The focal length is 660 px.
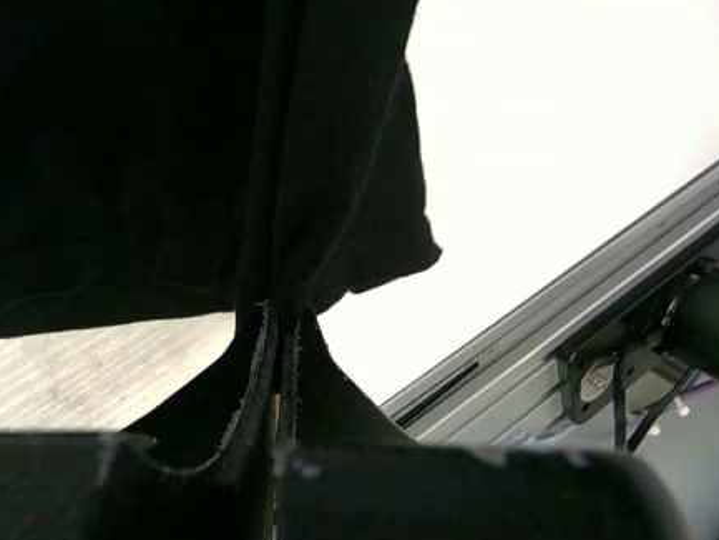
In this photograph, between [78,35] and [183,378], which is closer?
[78,35]

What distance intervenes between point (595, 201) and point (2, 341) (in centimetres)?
27.7

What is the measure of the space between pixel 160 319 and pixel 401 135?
11.3 centimetres

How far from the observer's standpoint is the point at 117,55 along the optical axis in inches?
7.24

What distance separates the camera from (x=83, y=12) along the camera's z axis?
0.175 metres

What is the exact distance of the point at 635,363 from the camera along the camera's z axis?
0.418 meters

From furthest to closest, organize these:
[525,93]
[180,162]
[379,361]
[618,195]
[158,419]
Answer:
[618,195], [379,361], [525,93], [180,162], [158,419]

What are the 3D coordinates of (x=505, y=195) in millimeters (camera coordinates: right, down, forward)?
(66, -34, 299)

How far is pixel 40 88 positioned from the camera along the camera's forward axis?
0.579ft

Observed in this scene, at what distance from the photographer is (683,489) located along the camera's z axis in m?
0.587

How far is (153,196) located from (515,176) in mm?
166

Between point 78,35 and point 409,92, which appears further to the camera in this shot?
point 409,92

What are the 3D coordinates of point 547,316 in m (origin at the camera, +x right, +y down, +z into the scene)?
(0.101, 0.025, 0.364)

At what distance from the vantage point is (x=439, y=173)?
0.271 meters

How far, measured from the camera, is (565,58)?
0.926 feet

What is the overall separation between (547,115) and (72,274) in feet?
0.683

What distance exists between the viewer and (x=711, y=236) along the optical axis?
41.1 cm

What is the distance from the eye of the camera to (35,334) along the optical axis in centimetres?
20.5

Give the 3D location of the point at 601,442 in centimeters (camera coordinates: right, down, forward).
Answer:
(16.4, 11.7, 46.0)

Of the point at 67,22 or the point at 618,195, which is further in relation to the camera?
the point at 618,195

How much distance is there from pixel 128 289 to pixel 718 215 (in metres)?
0.362

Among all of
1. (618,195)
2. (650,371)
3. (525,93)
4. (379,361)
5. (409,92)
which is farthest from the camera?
(650,371)

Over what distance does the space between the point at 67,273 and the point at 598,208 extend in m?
0.260
